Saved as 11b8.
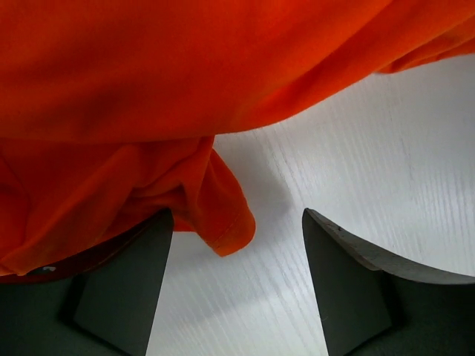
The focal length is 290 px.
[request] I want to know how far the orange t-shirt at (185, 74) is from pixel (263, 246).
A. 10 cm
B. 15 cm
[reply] A. 10 cm
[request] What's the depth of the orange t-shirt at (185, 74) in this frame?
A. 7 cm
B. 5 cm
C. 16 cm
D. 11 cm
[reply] D. 11 cm
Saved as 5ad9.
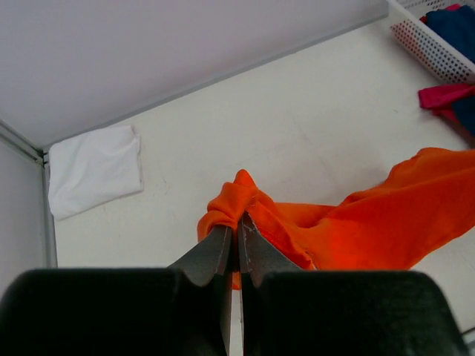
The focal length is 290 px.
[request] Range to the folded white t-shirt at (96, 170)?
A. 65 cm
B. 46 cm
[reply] A. 65 cm
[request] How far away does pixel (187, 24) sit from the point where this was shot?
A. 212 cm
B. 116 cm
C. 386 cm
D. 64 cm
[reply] D. 64 cm
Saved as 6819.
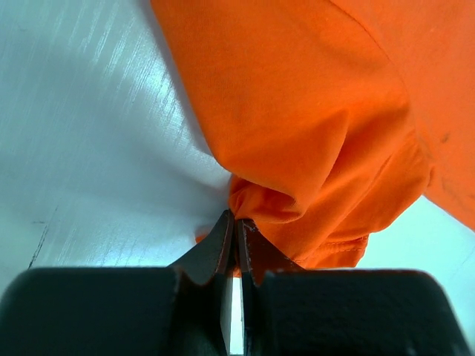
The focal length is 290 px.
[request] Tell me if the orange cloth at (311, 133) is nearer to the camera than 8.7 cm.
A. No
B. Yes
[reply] A. No
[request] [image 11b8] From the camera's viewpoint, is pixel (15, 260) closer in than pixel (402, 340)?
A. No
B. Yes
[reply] A. No
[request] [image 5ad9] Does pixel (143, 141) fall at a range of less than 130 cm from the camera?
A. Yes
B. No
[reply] A. Yes
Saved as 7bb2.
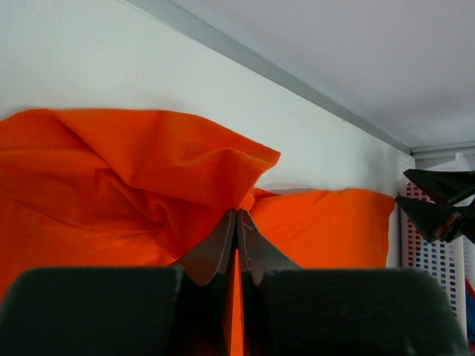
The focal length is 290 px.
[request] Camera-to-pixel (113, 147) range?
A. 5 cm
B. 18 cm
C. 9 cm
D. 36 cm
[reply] B. 18 cm
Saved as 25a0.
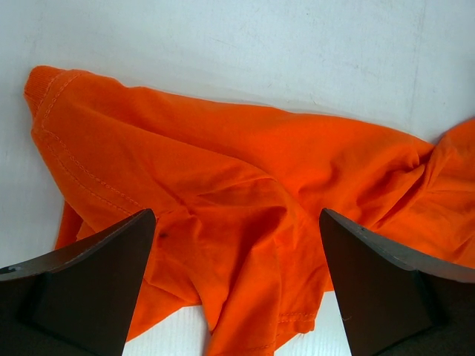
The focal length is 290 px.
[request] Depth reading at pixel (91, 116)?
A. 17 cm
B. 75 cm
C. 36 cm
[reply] A. 17 cm
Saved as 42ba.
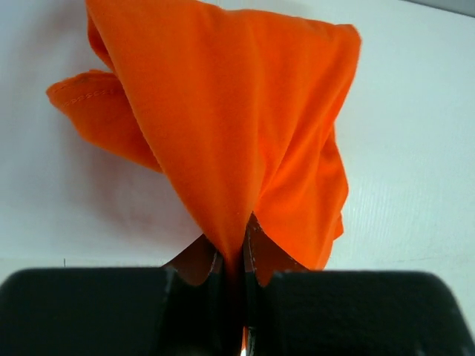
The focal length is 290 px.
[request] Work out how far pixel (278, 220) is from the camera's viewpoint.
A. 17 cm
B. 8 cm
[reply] A. 17 cm
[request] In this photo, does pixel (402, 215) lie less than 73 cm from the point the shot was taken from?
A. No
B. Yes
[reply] B. Yes
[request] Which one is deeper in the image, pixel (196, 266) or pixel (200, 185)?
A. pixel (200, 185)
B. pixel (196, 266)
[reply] A. pixel (200, 185)
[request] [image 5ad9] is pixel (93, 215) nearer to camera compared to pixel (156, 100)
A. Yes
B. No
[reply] A. Yes
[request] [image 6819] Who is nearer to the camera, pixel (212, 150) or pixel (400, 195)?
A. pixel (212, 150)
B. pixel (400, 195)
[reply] A. pixel (212, 150)
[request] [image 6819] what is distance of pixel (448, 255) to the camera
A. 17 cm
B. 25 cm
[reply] B. 25 cm
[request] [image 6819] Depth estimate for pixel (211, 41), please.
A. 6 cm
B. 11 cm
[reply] B. 11 cm
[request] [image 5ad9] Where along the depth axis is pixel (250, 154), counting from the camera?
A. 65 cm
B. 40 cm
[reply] A. 65 cm
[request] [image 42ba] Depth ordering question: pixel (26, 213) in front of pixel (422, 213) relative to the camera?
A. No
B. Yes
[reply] B. Yes
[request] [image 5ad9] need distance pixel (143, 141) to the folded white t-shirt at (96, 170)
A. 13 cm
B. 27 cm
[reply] A. 13 cm
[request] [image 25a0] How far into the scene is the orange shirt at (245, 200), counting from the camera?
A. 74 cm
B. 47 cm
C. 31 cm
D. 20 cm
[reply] D. 20 cm
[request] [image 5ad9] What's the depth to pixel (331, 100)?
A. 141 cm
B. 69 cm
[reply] B. 69 cm
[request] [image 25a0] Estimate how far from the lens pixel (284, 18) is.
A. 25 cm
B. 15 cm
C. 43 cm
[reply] A. 25 cm
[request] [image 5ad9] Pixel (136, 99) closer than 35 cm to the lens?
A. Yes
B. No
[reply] B. No
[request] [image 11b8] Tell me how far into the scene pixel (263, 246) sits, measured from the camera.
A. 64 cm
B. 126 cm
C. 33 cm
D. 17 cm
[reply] D. 17 cm
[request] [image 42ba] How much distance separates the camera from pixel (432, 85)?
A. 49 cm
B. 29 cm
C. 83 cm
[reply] B. 29 cm
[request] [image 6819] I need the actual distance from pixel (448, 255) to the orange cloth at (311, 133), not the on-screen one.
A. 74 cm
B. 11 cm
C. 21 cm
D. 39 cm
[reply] C. 21 cm
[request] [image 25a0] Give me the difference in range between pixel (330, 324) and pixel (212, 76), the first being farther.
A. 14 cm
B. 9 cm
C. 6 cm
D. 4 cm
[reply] C. 6 cm
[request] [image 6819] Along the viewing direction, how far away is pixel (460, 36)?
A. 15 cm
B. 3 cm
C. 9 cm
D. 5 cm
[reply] A. 15 cm
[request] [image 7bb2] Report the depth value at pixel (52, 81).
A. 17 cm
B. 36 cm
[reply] A. 17 cm
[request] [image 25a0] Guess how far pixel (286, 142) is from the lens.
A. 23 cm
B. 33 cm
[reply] A. 23 cm
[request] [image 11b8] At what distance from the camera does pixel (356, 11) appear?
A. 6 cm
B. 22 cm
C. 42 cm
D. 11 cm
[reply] D. 11 cm
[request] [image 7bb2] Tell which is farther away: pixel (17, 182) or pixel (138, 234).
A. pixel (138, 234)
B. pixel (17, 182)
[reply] A. pixel (138, 234)
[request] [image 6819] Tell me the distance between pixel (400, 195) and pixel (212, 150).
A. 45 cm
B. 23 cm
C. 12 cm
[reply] C. 12 cm
